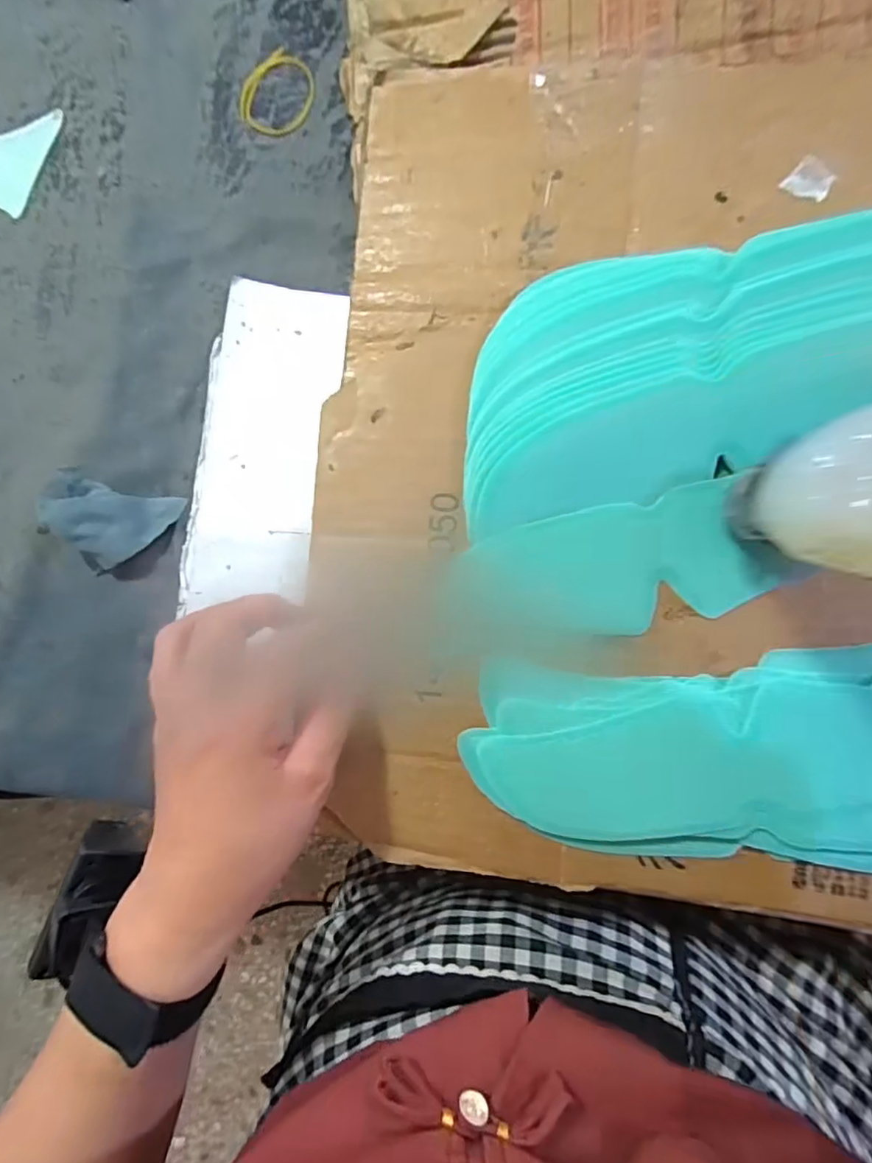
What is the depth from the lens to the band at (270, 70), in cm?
33.2
